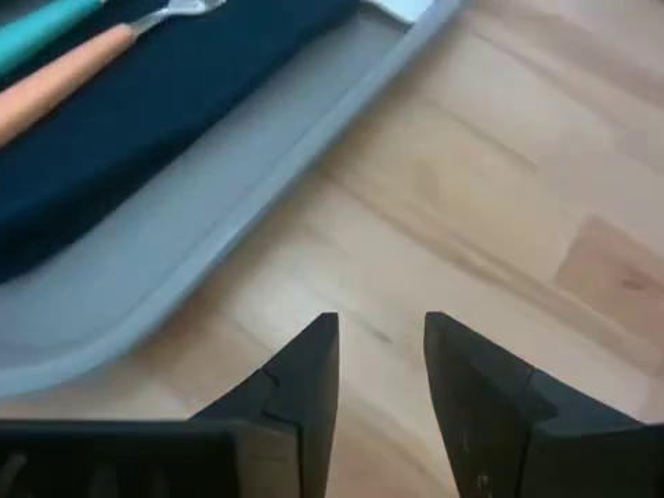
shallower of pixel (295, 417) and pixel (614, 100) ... pixel (295, 417)
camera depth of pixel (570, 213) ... 21.2cm
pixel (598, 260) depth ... 20.3cm
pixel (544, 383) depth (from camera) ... 6.8cm
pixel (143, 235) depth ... 19.6cm
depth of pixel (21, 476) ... 3.6cm
